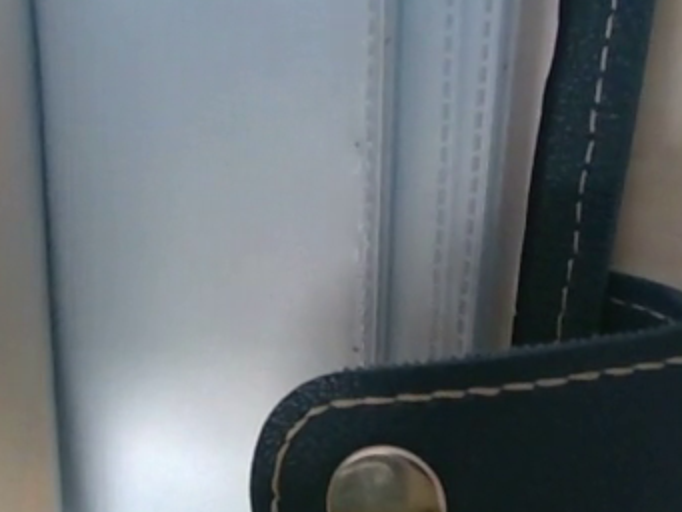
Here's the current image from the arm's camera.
The camera's distance to pixel (71, 7) comes out to 8.3 cm.
The distance from the camera to pixel (75, 347) is 9.3 cm.
Pixel (71, 7) and pixel (75, 347) sit about 3.8 cm from each other.
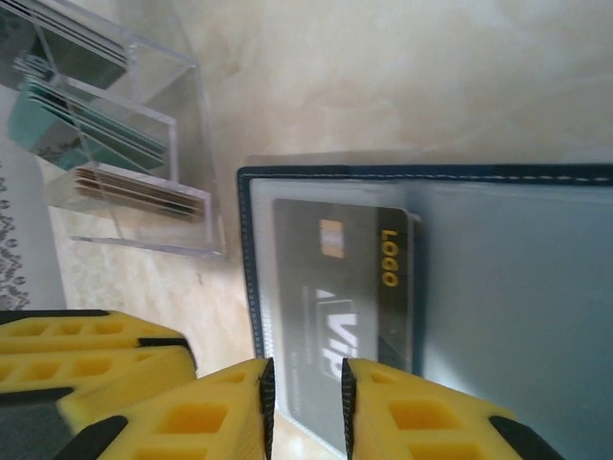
The camera's distance to pixel (52, 105) comes out to 14.2 cm.
The distance from the camera to pixel (50, 439) is 8.9 cm.
Pixel (460, 385) and pixel (50, 439) sit about 10.1 cm from each other.
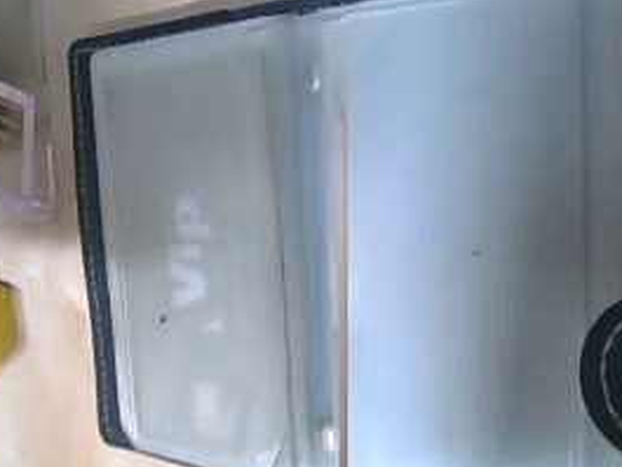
The camera's distance to pixel (90, 163) comes out to 23.0 cm.
The distance from the camera to pixel (461, 313) is 15.8 cm.
Pixel (461, 313) and pixel (242, 461) sit about 6.8 cm from each other.
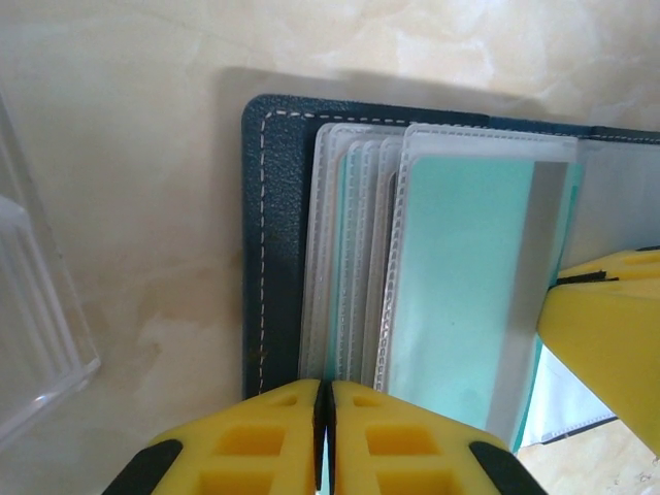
The camera's distance to pixel (466, 299) comes out to 9.5 cm.
The distance from the camera to pixel (352, 360) is 8.8 cm.
Pixel (352, 360) and pixel (152, 377) sit about 4.2 cm from each other.
